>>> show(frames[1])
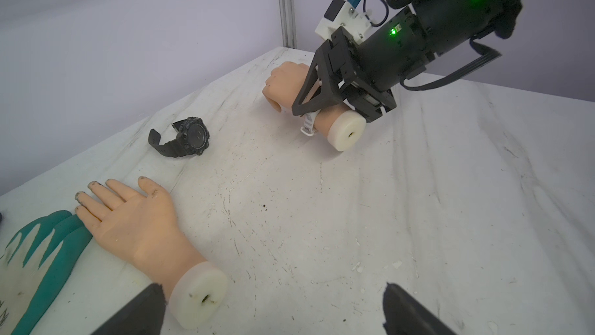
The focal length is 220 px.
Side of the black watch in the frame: left.
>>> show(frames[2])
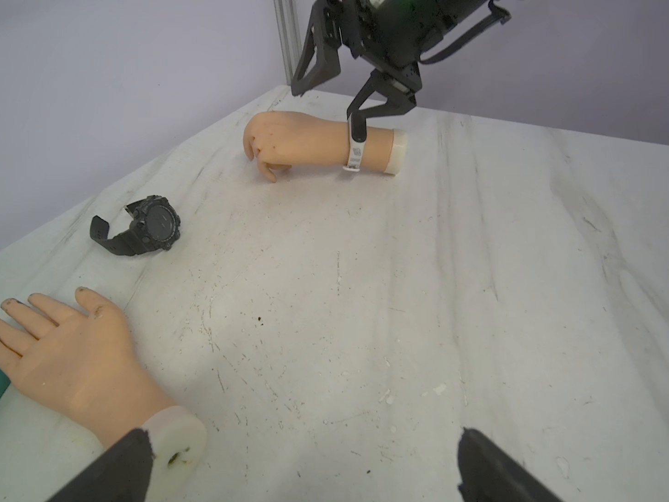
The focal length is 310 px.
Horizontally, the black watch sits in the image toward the left.
